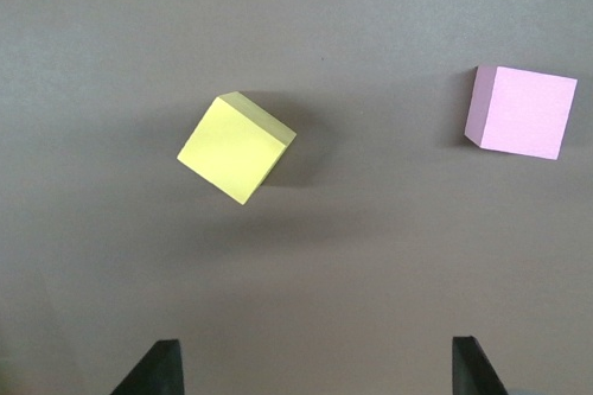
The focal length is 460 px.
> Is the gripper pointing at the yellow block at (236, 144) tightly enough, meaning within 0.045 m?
Nope
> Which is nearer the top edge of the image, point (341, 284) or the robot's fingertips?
Point (341, 284)
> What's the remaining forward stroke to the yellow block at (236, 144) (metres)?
Roughly 0.193 m
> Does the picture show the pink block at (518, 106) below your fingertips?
Nope
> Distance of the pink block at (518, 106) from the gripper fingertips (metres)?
Roughly 0.241 m
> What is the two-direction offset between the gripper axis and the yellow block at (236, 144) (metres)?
Left by 0.072 m, up by 0.062 m
